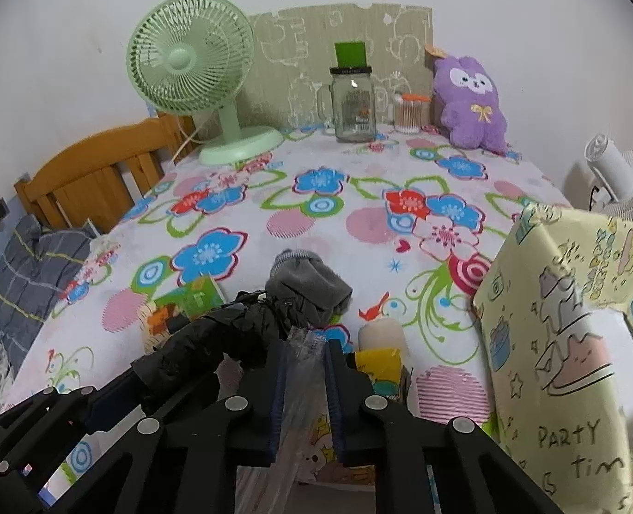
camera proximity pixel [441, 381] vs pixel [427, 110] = pixel [441, 381]
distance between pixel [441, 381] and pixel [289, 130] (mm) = 574
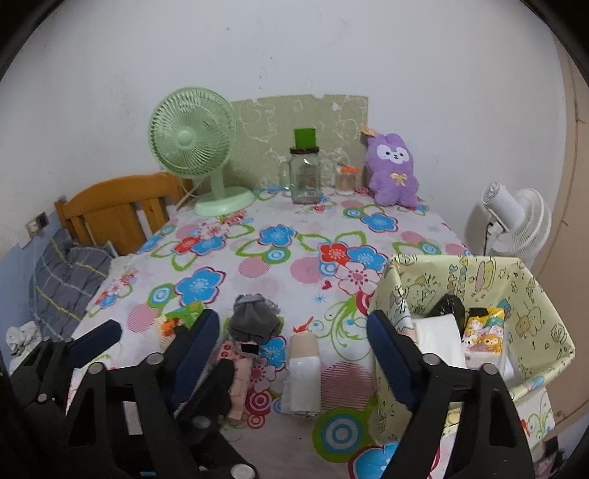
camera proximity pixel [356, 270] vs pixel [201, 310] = pixel [201, 310]
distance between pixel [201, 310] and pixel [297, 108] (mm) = 570
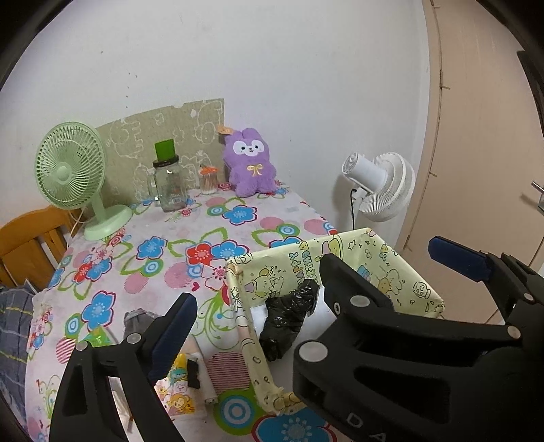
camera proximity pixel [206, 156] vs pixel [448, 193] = pixel [206, 156]
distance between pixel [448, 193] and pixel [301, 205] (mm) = 901
